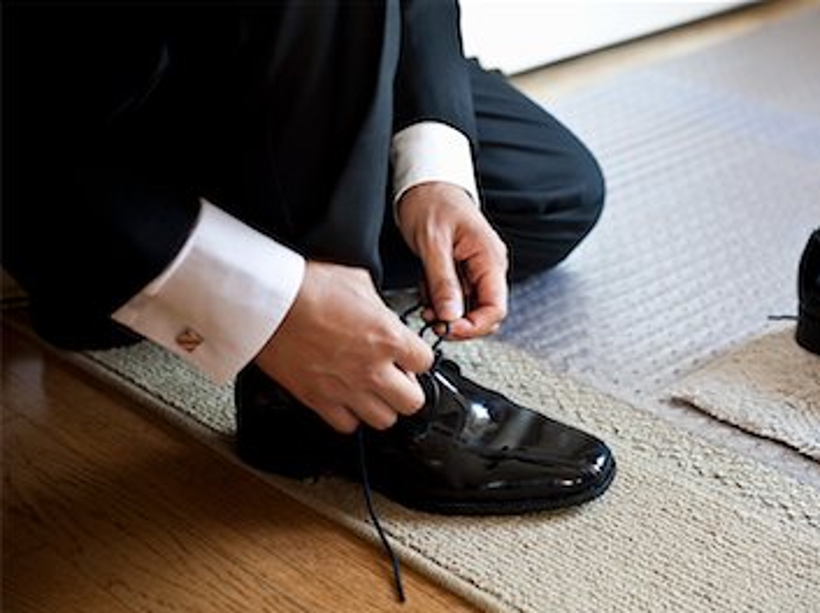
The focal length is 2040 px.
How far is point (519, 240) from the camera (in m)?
1.868
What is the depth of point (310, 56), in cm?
139.1
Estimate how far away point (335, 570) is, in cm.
149.6
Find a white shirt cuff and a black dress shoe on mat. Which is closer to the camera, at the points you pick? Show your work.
White shirt cuff: pixel (219, 296), depth ≈ 136.3 cm
Black dress shoe on mat: pixel (430, 446), depth ≈ 153.7 cm
Compare the depths: 136.3 < 153.7
Closer to the camera: white shirt cuff
